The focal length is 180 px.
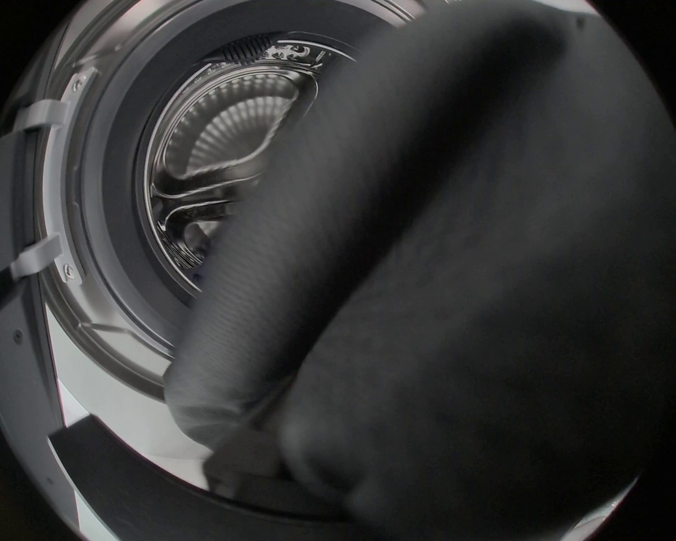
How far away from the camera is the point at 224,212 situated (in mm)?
319

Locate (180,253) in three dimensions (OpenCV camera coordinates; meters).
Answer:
(-0.323, -0.034, 0.306)

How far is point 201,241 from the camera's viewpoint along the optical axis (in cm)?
33.2

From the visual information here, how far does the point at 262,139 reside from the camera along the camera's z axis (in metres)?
0.29

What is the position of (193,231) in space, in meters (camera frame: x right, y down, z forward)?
(-0.295, -0.079, 0.313)

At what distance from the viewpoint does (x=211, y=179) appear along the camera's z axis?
0.28 m

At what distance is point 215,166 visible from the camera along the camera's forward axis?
0.27 m

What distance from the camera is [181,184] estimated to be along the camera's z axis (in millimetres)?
258

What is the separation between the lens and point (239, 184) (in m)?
0.30

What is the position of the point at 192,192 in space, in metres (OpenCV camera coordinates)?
(-0.273, -0.146, 0.272)

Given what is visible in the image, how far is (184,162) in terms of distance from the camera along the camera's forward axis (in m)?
0.25

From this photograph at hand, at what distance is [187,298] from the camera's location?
0.14 m
